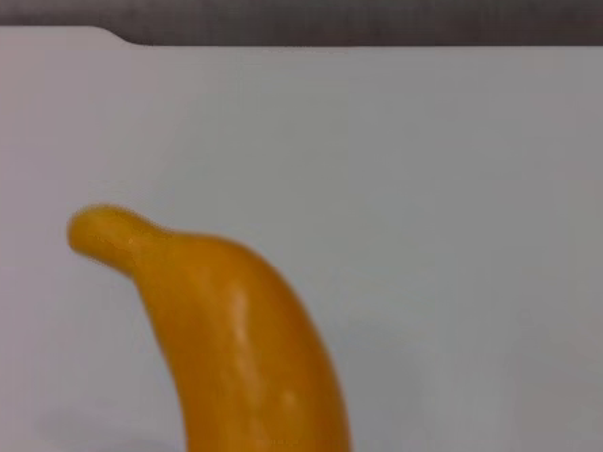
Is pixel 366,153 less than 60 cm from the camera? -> Yes
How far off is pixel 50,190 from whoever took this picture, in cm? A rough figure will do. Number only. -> 46
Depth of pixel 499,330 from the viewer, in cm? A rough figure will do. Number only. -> 34
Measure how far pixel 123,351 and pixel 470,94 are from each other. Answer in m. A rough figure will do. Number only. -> 0.23
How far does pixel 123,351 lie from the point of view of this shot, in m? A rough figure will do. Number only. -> 0.36
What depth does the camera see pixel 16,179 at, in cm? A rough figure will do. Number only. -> 48
